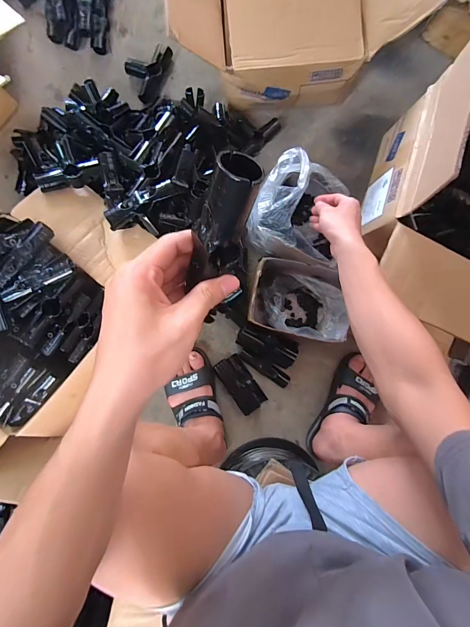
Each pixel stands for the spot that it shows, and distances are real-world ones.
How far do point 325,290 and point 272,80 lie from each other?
45.8cm

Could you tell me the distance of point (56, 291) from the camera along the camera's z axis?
0.538 metres

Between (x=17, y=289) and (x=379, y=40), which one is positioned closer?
(x=17, y=289)

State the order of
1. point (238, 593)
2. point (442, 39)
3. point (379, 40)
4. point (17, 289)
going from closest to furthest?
point (238, 593)
point (17, 289)
point (379, 40)
point (442, 39)

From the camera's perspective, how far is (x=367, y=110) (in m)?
0.781

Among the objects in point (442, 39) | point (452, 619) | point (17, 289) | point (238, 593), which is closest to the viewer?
point (452, 619)

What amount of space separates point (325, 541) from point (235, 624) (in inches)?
6.62

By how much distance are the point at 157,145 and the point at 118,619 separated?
888 millimetres

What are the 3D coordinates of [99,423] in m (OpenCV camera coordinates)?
(-0.087, 0.071, 0.203)

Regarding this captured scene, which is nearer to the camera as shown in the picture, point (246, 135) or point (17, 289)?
point (17, 289)

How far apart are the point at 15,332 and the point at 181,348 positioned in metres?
0.469

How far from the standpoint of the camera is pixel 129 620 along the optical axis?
598 millimetres

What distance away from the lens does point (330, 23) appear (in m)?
0.606

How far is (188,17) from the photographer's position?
20.51 inches

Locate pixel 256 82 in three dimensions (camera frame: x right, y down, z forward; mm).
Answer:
(45, -486, 635)

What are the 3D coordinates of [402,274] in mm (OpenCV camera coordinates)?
(283, -67, 532)

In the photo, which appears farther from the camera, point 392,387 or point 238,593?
point 392,387

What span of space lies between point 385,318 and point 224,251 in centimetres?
36.3

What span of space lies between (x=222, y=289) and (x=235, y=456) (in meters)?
0.591

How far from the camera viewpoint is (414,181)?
51.2cm

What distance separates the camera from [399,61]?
30.93 inches

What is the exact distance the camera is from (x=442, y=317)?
535 mm

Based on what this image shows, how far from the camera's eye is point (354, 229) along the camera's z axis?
19.30 inches
